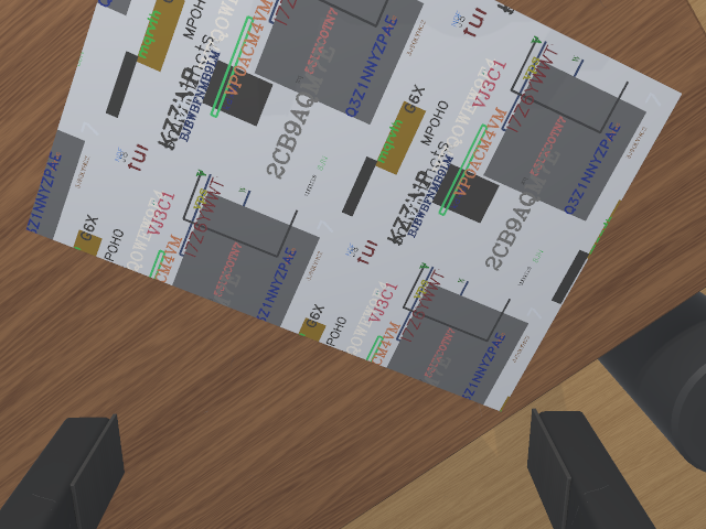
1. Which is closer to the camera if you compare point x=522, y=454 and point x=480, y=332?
Point x=480, y=332
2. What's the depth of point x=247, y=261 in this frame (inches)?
15.2 inches
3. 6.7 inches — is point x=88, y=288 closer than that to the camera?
No
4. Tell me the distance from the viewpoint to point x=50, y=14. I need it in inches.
13.5 inches
